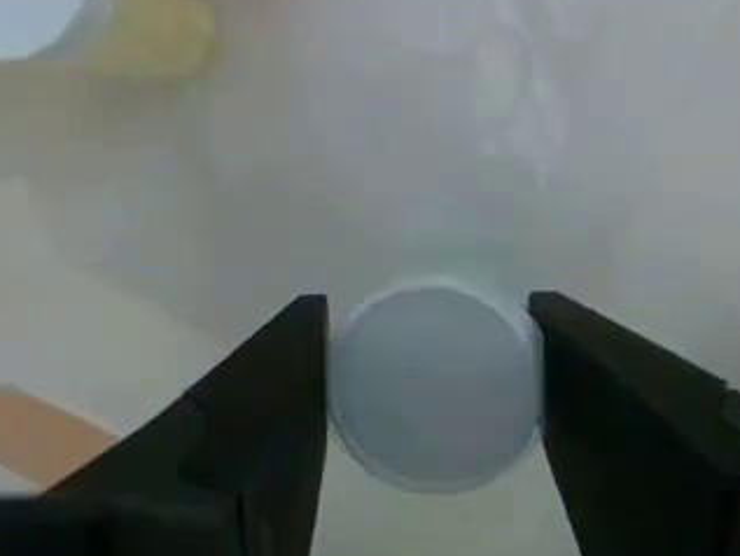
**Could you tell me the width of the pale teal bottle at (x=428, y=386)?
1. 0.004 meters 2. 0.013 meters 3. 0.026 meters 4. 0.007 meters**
3

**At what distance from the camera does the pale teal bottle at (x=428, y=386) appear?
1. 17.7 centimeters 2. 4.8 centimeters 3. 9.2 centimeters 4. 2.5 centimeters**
3

